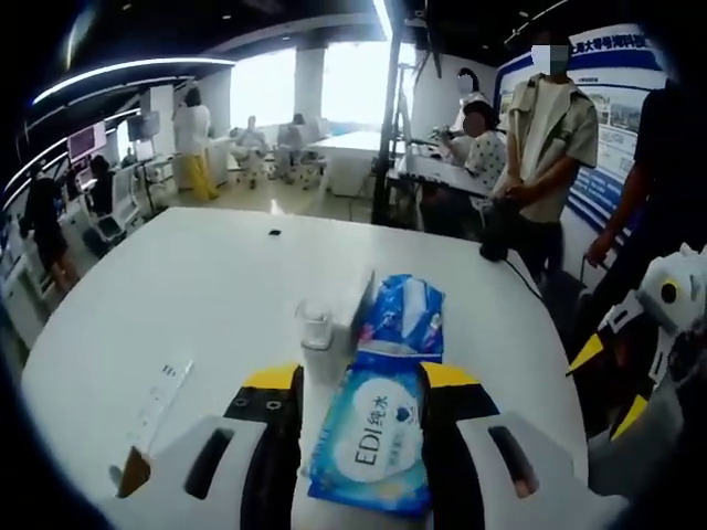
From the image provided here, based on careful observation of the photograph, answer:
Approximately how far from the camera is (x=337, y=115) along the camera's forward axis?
3.68m

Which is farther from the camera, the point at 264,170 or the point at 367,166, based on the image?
the point at 264,170

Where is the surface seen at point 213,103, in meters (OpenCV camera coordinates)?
(-3.232, -3.474, 3.391)

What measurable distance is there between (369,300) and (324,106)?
449.0 centimetres

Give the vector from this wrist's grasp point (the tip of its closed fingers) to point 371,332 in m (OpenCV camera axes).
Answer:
(0.014, 0.031, 0.137)

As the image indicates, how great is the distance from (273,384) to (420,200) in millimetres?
1755

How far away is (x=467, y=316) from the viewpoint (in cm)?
34.5

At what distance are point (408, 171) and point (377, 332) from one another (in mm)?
523

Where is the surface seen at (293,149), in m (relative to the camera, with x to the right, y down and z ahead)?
(-1.005, -1.651, 3.012)

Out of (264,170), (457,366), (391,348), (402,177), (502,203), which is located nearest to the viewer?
(391,348)

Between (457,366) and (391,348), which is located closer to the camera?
(391,348)

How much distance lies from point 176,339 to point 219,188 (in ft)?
12.11

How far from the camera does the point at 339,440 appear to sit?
16.3 cm

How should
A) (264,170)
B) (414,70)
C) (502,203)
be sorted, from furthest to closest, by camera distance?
1. (264,170)
2. (414,70)
3. (502,203)

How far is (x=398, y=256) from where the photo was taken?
47.3 centimetres

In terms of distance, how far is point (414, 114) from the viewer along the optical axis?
11.649 ft

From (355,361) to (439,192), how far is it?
61.12 inches

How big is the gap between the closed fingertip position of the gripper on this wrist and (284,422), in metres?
0.07

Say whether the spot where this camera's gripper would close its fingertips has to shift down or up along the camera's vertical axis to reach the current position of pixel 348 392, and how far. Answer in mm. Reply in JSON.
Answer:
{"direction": "down", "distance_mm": 77}

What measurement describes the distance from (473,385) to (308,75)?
4899 millimetres

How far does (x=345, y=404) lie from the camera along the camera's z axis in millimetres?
192

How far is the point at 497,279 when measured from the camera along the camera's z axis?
427 mm

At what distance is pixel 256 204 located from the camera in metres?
2.52

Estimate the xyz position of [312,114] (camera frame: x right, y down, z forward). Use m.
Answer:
(-0.951, -2.819, 3.705)

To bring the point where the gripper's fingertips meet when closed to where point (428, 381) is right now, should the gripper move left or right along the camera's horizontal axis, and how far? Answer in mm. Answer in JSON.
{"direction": "right", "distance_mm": 29}

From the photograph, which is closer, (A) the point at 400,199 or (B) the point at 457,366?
(B) the point at 457,366

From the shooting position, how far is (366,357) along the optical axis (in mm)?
240
